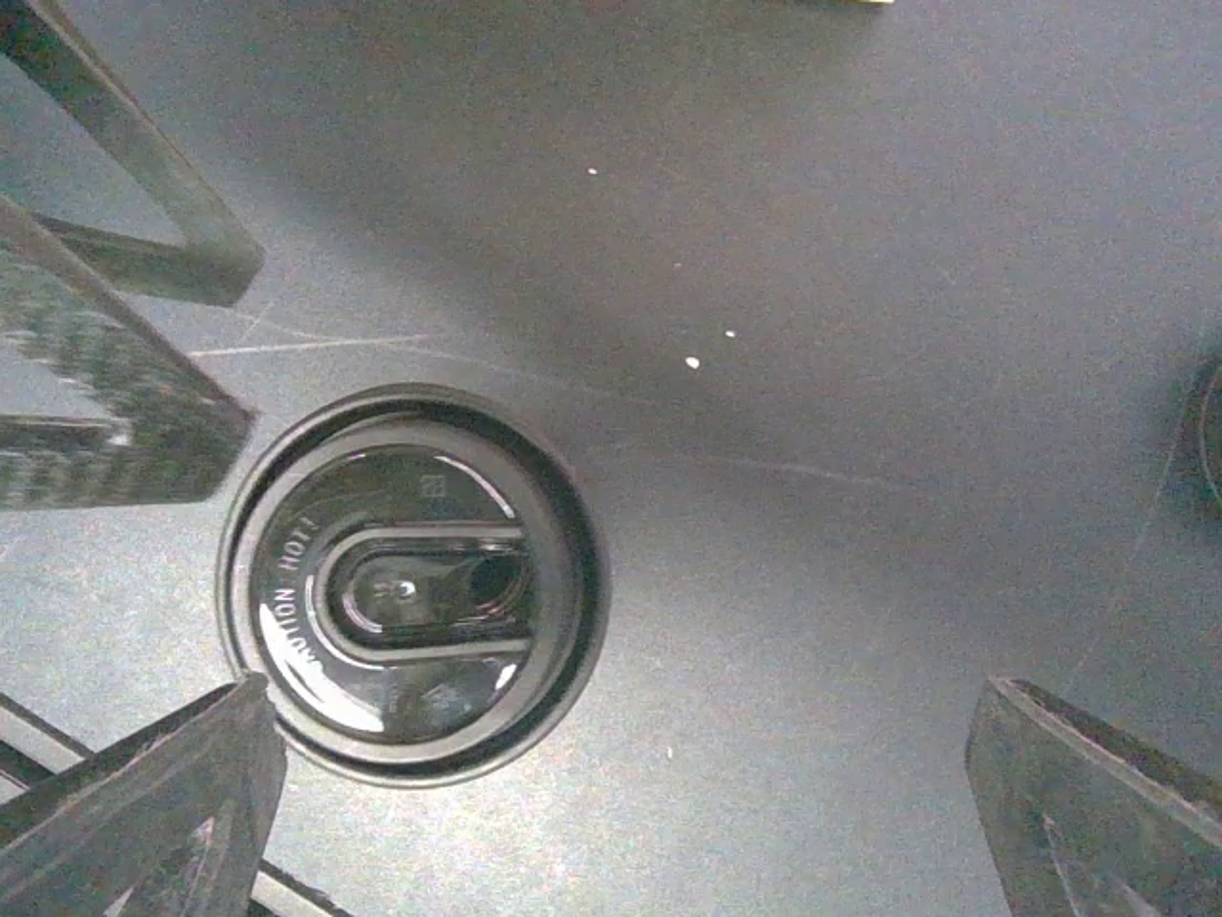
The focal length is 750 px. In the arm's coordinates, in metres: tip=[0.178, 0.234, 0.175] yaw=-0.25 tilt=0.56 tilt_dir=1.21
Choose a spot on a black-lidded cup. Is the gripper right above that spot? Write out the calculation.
Black-lidded cup: at (411, 583)
Going straight down, the gripper lands at: (602, 643)
Offset right in the image ≈ -0.041 m
Offset up in the image ≈ 0.014 m
Image right, in the arm's axes = (cos(yaw), sin(yaw)) = (cos(-0.25), sin(-0.25)) = (0.969, -0.247)
Image up, in the arm's axes = (-sin(yaw), cos(yaw)) = (0.247, 0.969)
Move = offset right * image right + offset up * image up = -0.041 * (0.969, -0.247) + 0.014 * (0.247, 0.969) = (-0.036, 0.024) m
New position = tip + move = (0.178, 0.234) + (-0.036, 0.024) = (0.142, 0.258) m
Length of the move = sqrt((-0.036)^2 + 0.024^2) = 0.043 m
Lined up (within 0.02 m)? 0.043 >= 0.02, so no
